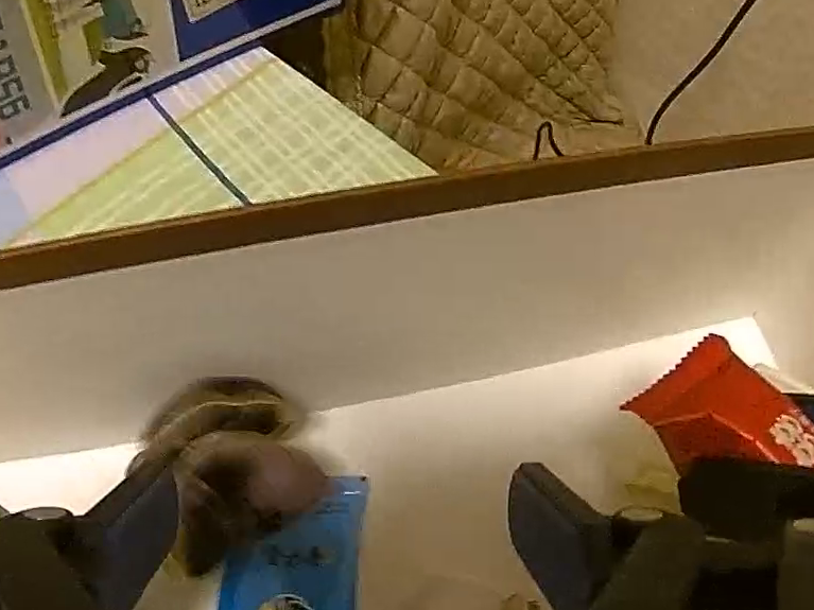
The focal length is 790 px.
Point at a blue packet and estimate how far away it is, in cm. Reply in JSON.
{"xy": [287, 592], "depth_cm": 22.9}
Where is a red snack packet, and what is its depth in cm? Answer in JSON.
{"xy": [711, 405], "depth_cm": 15.8}
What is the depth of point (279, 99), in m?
0.35
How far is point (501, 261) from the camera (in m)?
0.21
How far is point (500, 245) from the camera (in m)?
0.20
